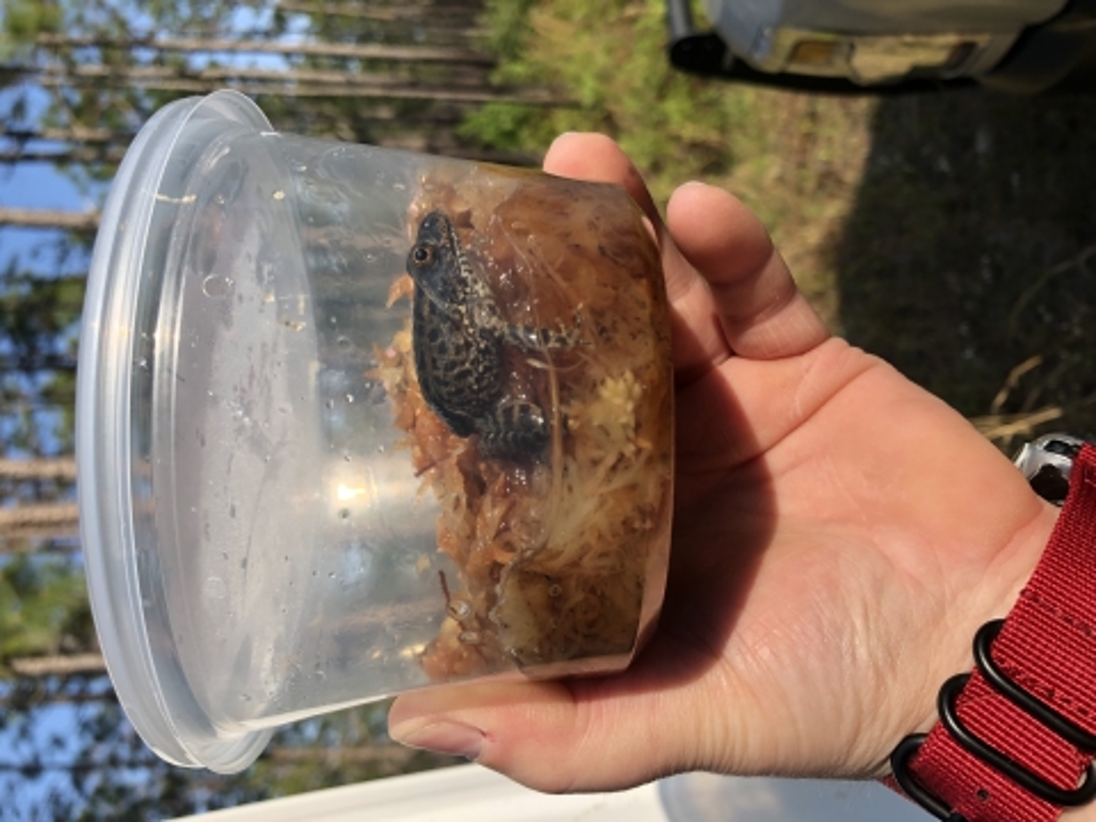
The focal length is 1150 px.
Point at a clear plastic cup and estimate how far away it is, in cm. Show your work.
Location: (361, 430)
Edge pixels: (92, 603), (649, 243)
Span in the image = √((649 - 92)² + (603 - 243)²) = 663 px
Actual span ≈ 11.8 cm
Depth = focal length × actual span / span in the image = 1150 × 11.8 / 663 = 20.5 cm
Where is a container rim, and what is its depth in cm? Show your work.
Location: (117, 434)
Edge pixels: (140, 133), (158, 754)
Span in the image = √((158 - 140)² + (754 - 133)²) = 621 px
Actual span ≈ 10.2 cm
Depth = focal length × actual span / span in the image = 1150 × 10.2 / 621 = 18.9 cm
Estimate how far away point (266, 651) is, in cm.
21.5
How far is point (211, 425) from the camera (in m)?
0.201
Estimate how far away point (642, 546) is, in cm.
19.8
